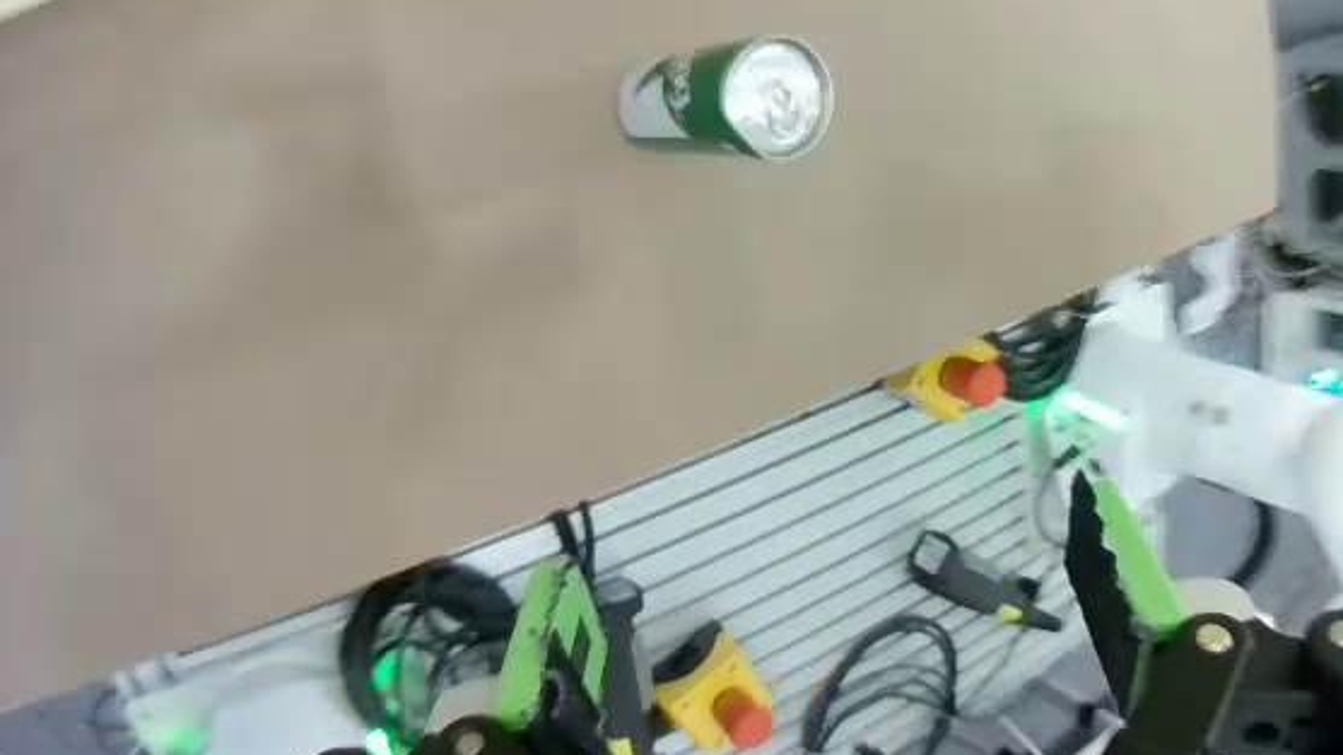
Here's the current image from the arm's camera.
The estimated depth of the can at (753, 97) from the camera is 34.7 cm.
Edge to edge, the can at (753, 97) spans 4.4 cm.
